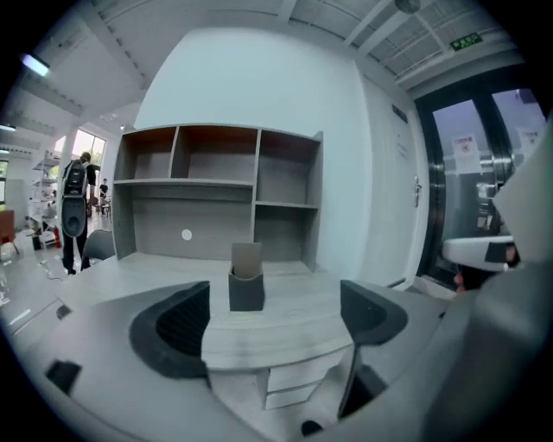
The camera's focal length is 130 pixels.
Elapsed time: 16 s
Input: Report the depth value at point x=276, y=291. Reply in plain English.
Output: The distance between the lens and point x=276, y=291 is 366 millimetres.
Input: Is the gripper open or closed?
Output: It's open.
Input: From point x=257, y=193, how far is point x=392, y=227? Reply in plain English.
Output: Going straight from point x=257, y=193 to point x=392, y=227 covers 1036 millimetres.
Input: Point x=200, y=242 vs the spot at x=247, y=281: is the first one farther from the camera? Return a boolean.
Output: True
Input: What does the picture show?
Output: A fisheye view of a pale desk with grey shelves and a small dark container on it, in a bright room with people in the background at the left and glass doors at the right.
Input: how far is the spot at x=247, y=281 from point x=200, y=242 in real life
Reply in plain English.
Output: The straight-line distance between point x=200, y=242 and the spot at x=247, y=281 is 360 millimetres.
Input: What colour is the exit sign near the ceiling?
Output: The exit sign is green.
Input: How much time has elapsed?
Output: 16 seconds
